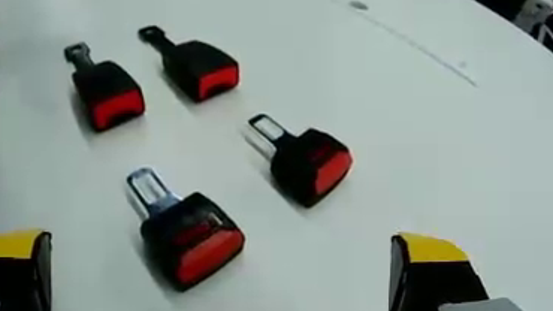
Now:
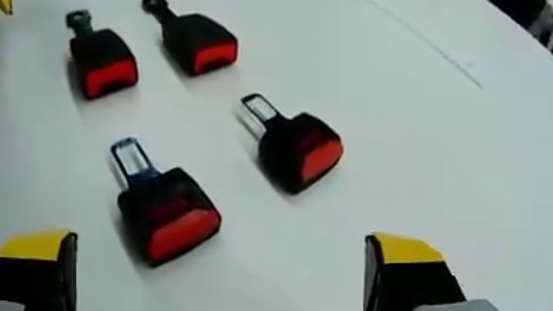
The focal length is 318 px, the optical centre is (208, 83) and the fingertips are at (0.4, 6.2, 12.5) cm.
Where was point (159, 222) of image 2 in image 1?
[184, 246]
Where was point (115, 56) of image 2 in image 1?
[121, 87]
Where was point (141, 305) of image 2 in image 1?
out of view
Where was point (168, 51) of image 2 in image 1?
[170, 79]
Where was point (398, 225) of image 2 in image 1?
[415, 226]
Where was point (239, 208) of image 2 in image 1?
[259, 226]
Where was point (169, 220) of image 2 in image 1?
[194, 244]
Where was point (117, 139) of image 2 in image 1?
[132, 170]
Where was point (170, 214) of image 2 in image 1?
[194, 238]
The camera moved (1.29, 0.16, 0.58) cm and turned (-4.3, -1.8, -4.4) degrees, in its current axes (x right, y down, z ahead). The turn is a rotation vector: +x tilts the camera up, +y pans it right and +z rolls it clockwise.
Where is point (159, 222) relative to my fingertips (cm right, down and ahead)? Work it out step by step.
In image 1: (184, 246)
Lens distortion: large, but it mostly cancels out here
Without the rotation = (184, 246) rotated by (4.3, 1.8, 4.4) degrees = (184, 215)
Parallax in x = 184 - 159 = 25 px
Pixels from centre = 184 - 208 = -24 px
Depth = (focal length * move right - pixels from centre * move ahead) / parallax = (318 * 1.29 - (-24) * 0.58) / 25 = (410.22 - (-13.92)) / 25 = 424.14 / 25 = 17.0 cm
Right of the camera ≈ -2.8 cm
Down from the camera ≈ 8.0 cm
Offset = (right, down, depth) - fingertips = (-2.8, 8.0, 17.0) - (0.4, 6.2, 12.5) = (-3.2, 1.8, 4.5) cm
Is that point where the fingertips would close? no
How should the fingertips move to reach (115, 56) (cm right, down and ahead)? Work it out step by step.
In image 1: (121, 87)
Lens distortion: small
Without the rotation = (121, 87) rotated by (4.3, 1.8, 4.4) degrees = (132, 57)
Parallax in x = 132 - 115 = 17 px
Pixels from centre = 132 - 208 = -76 px
Depth = (focal length * move right - pixels from centre * move ahead) / parallax = (318 * 1.29 - (-76) * 0.58) / 17 = (410.22 - (-44.08)) / 17 = 454.3 / 17 = 26.7 cm
Right of the camera ≈ -8.0 cm
Down from the camera ≈ -2.4 cm
Offset = (right, down, depth) - fingertips = (-8.0, -2.4, 26.7) - (0.4, 6.2, 12.5) = (-8.4, -8.6, 14.2) cm
Is that point where the fingertips would close? no
